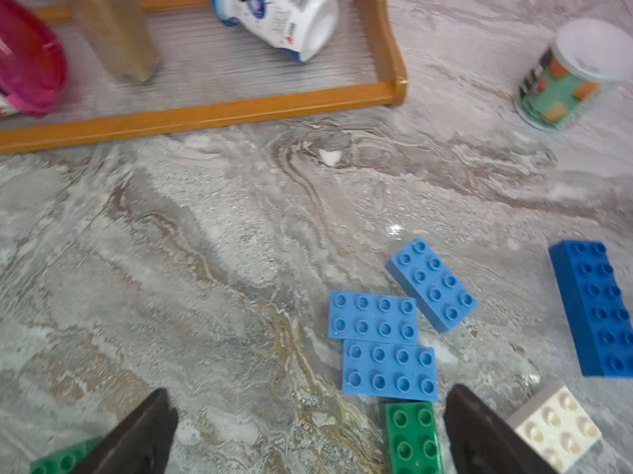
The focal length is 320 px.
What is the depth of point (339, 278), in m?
0.259
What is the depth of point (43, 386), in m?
0.220
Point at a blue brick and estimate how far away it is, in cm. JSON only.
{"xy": [605, 341], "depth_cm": 22.4}
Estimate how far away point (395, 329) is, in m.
0.226
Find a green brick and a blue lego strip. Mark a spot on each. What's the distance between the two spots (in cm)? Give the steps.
Green brick: pixel (413, 447), depth ≈ 19.8 cm
Blue lego strip: pixel (385, 370), depth ≈ 21.5 cm
Gap in the image plane ≈ 4.0 cm
Depth gap = 21.5 - 19.8 = 1.7 cm
Distance = √(gap in the image plane² + depth gap²) = √(4.0² + 1.7²) = 4.3 cm
